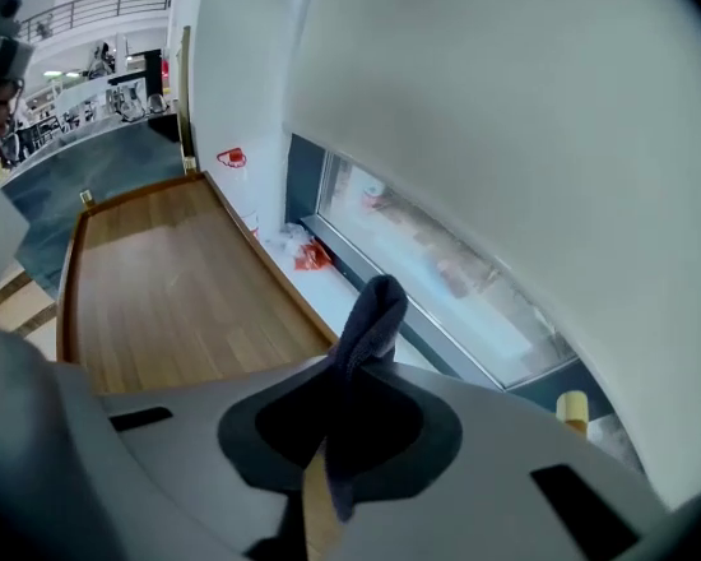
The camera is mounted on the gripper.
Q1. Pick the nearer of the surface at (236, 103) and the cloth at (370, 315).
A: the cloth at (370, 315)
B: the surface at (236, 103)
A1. A

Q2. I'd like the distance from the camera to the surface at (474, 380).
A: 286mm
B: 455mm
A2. B

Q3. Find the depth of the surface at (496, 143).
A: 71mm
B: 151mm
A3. B

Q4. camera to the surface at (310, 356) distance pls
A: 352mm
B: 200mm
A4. B

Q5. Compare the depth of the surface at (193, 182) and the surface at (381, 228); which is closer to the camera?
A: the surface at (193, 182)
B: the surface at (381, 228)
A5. A

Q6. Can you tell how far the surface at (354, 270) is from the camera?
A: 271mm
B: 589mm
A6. B

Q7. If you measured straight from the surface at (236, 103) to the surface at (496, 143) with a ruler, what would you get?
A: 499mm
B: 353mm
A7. A

